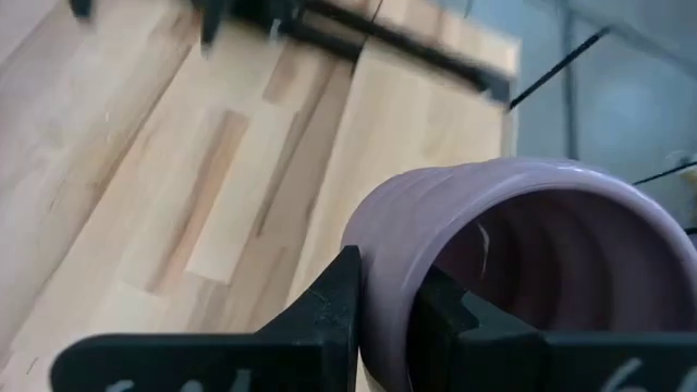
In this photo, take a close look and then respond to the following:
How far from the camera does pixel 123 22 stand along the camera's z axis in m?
0.397

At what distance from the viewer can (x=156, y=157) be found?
352mm

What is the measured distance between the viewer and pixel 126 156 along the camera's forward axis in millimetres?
345

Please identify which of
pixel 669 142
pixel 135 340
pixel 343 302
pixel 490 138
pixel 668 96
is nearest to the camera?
pixel 135 340

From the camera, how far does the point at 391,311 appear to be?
0.257 feet

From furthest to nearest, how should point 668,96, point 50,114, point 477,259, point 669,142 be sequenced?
point 668,96
point 669,142
point 50,114
point 477,259

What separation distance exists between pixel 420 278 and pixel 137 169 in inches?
13.71

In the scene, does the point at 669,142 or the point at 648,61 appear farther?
the point at 648,61

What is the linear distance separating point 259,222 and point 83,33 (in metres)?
0.286

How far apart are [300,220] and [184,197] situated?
116 mm

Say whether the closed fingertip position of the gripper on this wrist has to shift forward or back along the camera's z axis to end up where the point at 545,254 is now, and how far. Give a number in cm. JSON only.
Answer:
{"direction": "forward", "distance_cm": 2.5}

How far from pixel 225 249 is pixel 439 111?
288 millimetres

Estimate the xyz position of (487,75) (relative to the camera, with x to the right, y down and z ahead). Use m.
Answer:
(0.208, -0.180, 0.517)

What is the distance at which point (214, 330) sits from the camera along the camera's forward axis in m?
0.311

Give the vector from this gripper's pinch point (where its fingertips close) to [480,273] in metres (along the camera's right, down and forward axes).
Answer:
(0.048, 0.014, 0.043)

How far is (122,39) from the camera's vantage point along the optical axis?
38.9cm

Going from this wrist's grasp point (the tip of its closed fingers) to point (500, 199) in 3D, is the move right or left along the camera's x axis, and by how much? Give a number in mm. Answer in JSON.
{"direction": "right", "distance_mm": 25}

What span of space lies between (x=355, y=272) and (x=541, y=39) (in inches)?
96.82

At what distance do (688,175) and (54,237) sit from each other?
268.9cm

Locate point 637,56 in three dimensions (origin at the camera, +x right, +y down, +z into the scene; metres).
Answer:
(1.885, -0.916, 2.247)

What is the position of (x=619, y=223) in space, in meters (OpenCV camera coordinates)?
(0.076, 0.007, 0.097)

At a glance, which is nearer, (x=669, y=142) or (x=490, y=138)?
(x=490, y=138)

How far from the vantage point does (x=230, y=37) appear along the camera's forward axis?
0.430 m

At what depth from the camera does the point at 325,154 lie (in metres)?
0.407

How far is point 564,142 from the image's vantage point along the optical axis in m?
1.759

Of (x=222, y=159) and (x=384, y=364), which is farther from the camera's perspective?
(x=222, y=159)

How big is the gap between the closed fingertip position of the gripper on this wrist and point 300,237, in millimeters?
261
